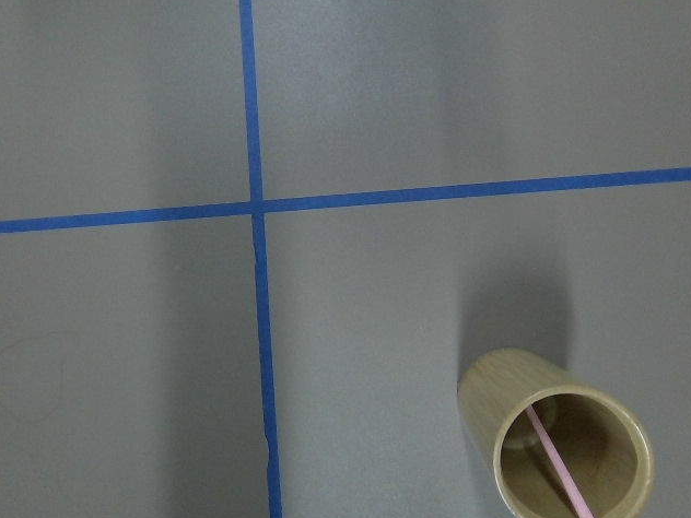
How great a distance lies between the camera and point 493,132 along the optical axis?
0.388 m

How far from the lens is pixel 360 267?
39.4 cm

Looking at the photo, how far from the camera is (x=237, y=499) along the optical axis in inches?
15.63

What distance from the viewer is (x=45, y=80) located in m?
0.413

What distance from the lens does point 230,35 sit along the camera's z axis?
1.322 ft

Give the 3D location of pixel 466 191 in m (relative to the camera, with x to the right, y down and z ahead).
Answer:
(0.093, -0.052, 0.389)

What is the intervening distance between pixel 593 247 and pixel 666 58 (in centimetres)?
15.5

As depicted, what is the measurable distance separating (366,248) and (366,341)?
72mm

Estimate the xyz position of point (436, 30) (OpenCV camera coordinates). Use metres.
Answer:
(0.071, -0.178, 0.392)

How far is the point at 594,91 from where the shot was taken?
38.4 cm

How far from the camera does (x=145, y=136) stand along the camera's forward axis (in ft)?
1.333

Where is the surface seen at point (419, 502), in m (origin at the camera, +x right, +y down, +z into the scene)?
(0.057, 0.187, 0.388)

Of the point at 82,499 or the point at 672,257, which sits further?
the point at 82,499

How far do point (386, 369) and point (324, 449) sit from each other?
0.079 meters

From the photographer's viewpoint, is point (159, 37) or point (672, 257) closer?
point (672, 257)

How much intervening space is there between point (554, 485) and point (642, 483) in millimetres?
62

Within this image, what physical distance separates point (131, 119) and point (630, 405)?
0.447 metres

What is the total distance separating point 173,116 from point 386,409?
11.27 inches

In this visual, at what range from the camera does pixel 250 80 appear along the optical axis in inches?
15.78

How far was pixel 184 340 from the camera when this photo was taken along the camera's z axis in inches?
15.83
